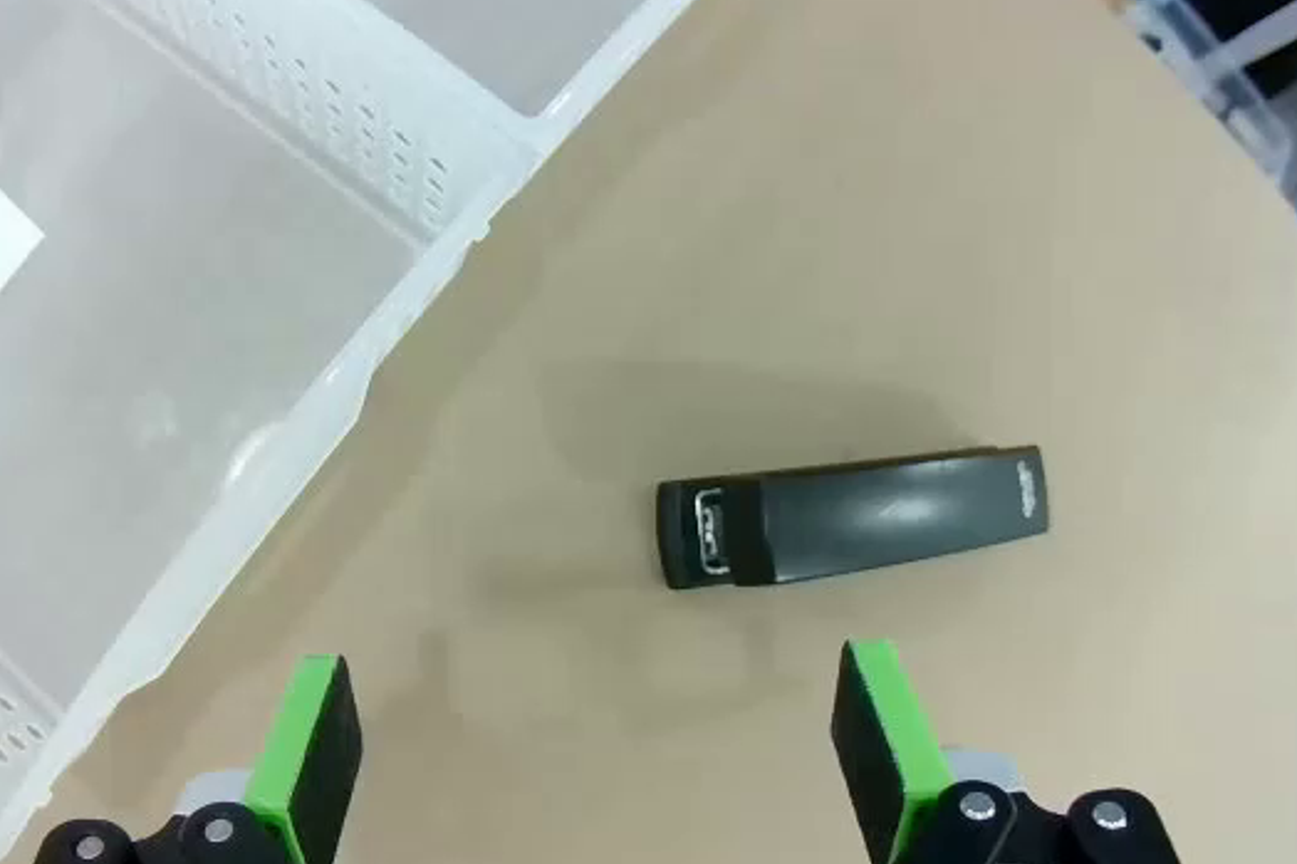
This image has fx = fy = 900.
Operator: Quick check: width of the small black stapler? Report lengths in meters. Roughly is fine. Number only.
Robot: 0.03
